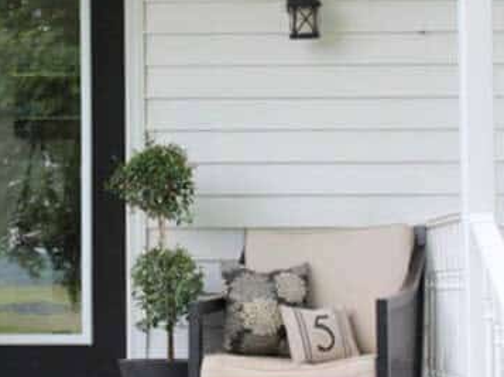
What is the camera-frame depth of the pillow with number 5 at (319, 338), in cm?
539.1
